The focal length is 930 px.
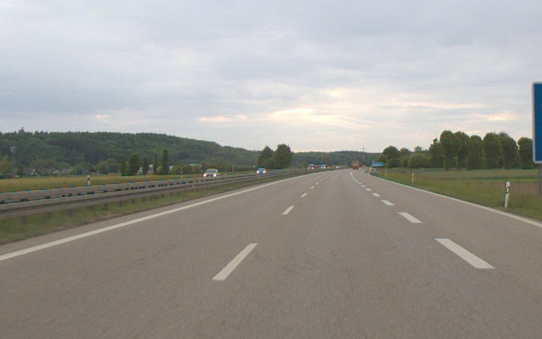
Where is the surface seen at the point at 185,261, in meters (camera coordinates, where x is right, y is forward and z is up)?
(-1.39, 15.26, -1.42)

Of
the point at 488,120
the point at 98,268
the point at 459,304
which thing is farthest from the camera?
the point at 488,120

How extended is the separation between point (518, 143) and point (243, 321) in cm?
2937

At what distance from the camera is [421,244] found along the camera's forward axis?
61.0 ft

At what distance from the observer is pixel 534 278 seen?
12.8 meters

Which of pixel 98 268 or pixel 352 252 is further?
pixel 352 252

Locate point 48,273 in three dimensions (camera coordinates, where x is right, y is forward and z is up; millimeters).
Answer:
(-3207, 13780, -1440)

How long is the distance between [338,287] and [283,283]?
31.6 inches

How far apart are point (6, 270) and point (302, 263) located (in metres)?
4.50

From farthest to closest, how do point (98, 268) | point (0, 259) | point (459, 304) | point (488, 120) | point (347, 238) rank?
point (488, 120)
point (347, 238)
point (0, 259)
point (98, 268)
point (459, 304)

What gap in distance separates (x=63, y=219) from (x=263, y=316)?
1619 cm

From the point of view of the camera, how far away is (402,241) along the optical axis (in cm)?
1945

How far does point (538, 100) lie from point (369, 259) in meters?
23.1

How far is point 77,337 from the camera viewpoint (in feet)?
27.9

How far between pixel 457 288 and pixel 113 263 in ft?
19.4

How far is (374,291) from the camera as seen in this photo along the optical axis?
1151 centimetres

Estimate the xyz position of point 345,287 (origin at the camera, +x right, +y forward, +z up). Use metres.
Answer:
(0.97, 11.95, -1.45)

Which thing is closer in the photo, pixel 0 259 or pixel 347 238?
pixel 0 259

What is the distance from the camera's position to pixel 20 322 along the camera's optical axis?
945 cm

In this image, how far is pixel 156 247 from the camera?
59.0 feet

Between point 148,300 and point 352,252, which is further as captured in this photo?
point 352,252

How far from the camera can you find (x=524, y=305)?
1022 centimetres

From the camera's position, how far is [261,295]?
1127 centimetres
